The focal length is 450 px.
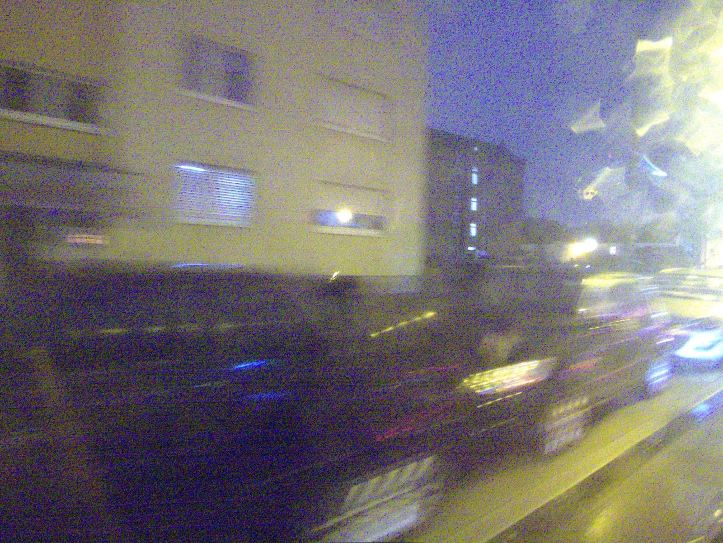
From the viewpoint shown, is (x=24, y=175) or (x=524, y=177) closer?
(x=24, y=175)

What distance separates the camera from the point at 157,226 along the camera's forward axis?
9.97 m

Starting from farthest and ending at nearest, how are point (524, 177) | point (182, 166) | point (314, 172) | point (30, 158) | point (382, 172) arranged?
point (524, 177)
point (382, 172)
point (314, 172)
point (182, 166)
point (30, 158)

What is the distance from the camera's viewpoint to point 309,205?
1203 cm

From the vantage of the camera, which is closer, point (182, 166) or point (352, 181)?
point (182, 166)

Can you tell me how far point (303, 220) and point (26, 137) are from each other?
19.5 feet

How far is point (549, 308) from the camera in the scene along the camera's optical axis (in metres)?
5.26

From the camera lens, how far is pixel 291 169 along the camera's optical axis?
461 inches

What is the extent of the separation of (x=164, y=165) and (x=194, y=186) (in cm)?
77

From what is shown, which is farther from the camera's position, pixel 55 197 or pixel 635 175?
pixel 635 175

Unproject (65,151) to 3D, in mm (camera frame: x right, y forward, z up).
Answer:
(-5956, 9214, 2315)

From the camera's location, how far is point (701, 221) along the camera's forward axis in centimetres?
2963

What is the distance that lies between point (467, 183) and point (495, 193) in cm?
695

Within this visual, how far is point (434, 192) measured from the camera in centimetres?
6334

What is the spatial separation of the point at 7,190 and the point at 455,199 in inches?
2407

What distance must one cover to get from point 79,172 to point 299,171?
5072 mm

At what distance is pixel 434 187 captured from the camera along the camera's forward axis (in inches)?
2488

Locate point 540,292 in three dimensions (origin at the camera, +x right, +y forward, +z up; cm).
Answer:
(219, 543, -25)

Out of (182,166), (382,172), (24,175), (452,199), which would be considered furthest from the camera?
(452,199)

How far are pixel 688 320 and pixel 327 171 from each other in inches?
348

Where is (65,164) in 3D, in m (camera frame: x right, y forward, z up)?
(-5.93, 9.18, 2.07)

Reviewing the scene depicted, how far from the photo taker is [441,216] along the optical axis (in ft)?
211

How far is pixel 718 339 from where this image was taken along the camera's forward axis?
6.44 meters
